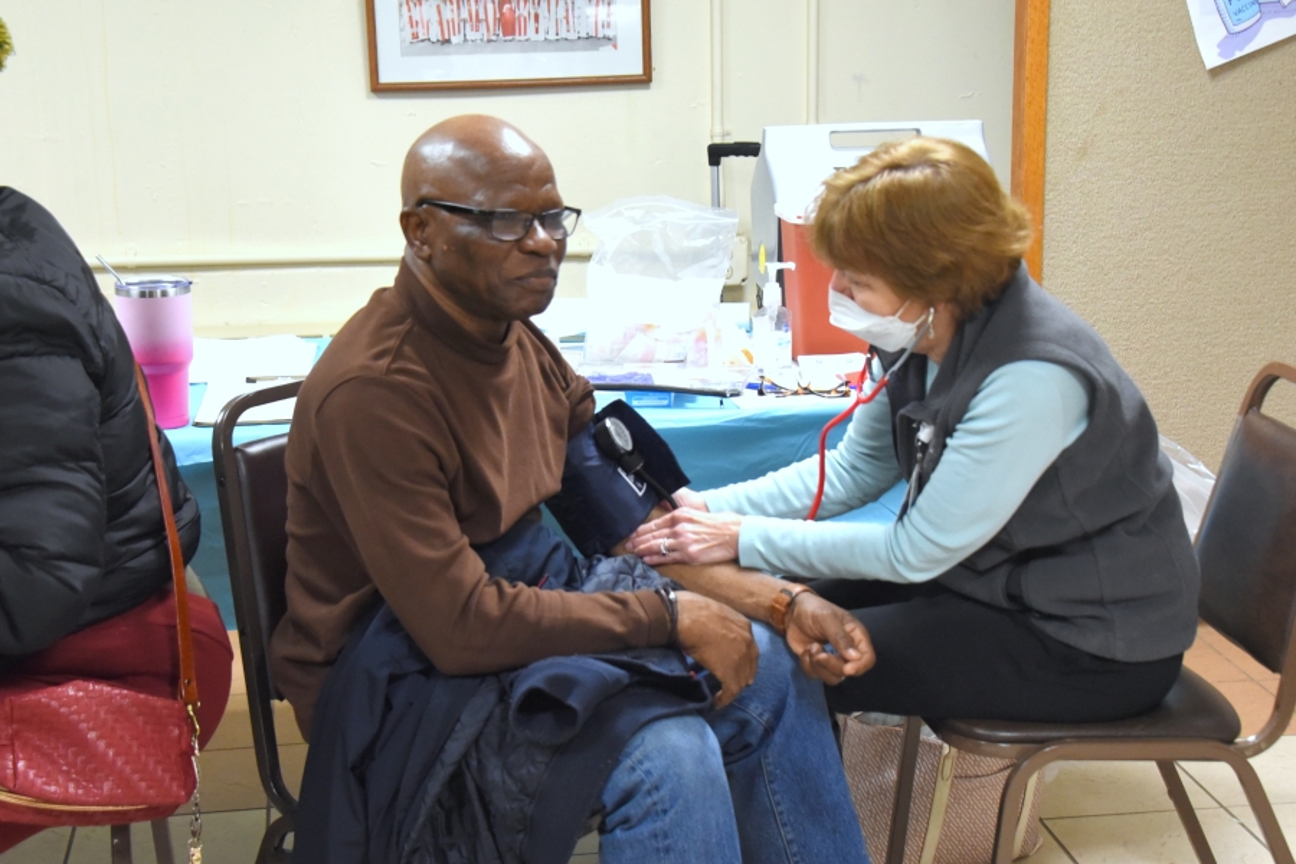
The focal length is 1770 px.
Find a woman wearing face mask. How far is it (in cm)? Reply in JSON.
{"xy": [979, 462], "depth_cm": 191.0}
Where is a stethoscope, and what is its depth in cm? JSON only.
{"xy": [867, 401], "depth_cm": 220.3}
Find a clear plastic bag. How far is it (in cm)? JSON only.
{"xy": [655, 278], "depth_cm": 278.2}
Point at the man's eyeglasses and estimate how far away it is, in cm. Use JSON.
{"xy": [514, 219], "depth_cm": 191.5}
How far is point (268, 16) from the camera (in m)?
3.863
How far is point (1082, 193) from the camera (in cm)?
275.9
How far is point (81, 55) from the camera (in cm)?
384.4
